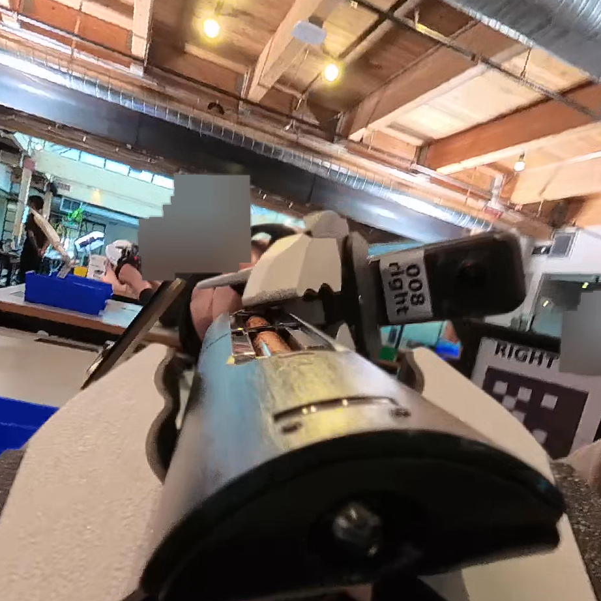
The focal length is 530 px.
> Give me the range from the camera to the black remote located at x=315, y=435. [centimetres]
5.6cm
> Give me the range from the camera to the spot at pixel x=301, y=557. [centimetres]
5.6cm
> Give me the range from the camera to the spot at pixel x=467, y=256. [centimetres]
29.7cm
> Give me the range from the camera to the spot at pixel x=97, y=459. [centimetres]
8.4cm
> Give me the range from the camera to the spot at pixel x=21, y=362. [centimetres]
129.2cm
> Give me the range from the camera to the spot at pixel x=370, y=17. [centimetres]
453.1cm
